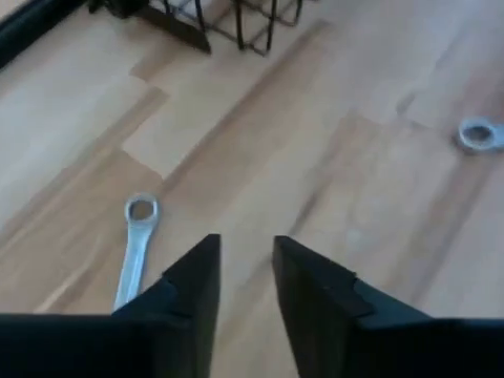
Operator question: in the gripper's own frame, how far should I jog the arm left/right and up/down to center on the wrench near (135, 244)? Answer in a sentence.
To line the gripper up with the wrench near (135, 244) in its own frame, it should move 5.6 centimetres left and 4.0 centimetres down.
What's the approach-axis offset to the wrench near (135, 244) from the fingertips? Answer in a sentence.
The approach-axis offset between the TCP and the wrench near (135, 244) is 7.8 centimetres.
